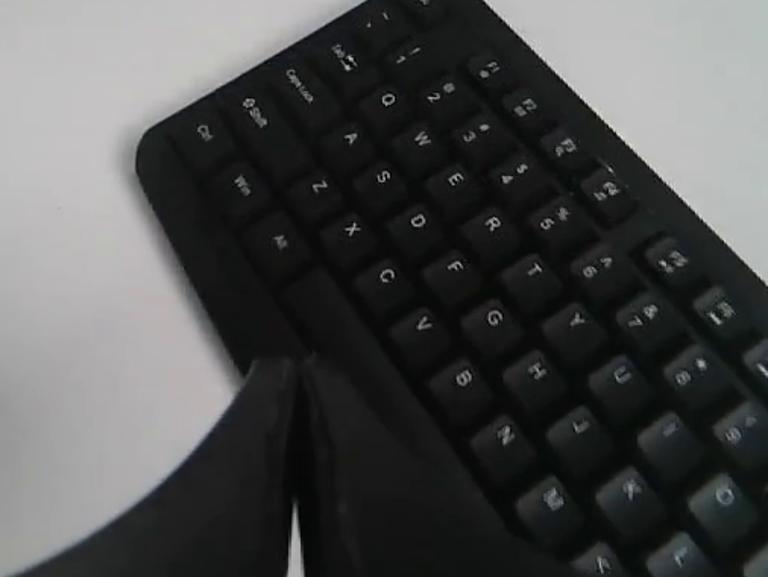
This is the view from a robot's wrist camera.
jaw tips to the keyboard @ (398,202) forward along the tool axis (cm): 13.0
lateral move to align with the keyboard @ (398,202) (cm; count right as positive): +3.6
